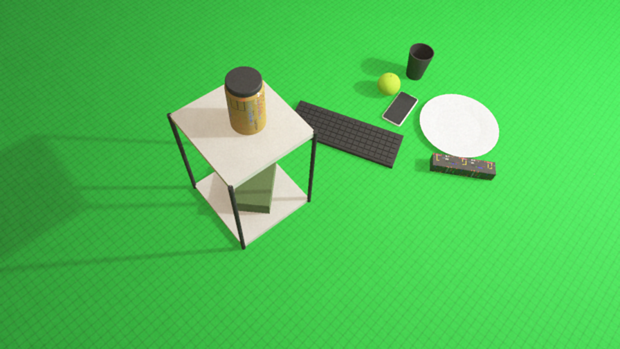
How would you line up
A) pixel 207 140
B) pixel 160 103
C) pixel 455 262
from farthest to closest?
pixel 160 103, pixel 455 262, pixel 207 140

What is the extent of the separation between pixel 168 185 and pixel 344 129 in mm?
563

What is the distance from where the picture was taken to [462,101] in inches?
58.65

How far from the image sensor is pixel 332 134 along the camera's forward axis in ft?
4.55

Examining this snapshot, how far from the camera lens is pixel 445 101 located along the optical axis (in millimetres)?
1487

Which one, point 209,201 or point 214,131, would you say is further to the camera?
point 209,201

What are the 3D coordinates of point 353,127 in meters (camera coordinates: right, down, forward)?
(0.138, -0.149, 1.409)

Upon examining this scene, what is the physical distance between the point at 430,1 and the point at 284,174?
1006 mm

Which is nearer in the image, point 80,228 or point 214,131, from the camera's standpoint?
point 214,131

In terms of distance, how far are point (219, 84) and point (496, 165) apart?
36.90 inches

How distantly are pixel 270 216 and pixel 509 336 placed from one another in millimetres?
687

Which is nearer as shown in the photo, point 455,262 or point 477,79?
point 455,262

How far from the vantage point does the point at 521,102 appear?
1.51 metres

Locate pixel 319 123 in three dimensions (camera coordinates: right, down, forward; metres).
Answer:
(0.030, -0.162, 1.407)

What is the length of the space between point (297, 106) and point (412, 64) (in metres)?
0.41

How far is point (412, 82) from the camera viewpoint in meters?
1.54

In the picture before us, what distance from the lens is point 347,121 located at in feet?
4.65

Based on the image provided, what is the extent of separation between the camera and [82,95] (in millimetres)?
1444

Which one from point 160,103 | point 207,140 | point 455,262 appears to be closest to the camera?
point 207,140

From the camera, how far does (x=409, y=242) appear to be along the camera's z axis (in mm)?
1229

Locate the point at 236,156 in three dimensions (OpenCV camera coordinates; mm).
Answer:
(-157, -40, 952)

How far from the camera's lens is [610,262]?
1.23 metres

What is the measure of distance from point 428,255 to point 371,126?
1.463 ft
